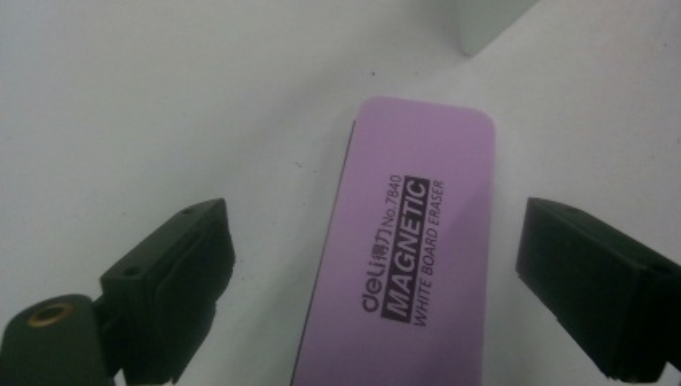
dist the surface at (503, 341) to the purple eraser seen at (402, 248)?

2.2 inches.

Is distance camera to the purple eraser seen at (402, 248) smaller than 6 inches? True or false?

True.

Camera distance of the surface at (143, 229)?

6.0 inches.

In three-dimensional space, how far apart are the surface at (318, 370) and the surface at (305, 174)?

3.3 inches.

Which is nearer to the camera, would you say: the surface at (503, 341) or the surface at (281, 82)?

The surface at (503, 341).

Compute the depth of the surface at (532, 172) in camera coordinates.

5.8 inches.

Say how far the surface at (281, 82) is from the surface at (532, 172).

4.9 inches.

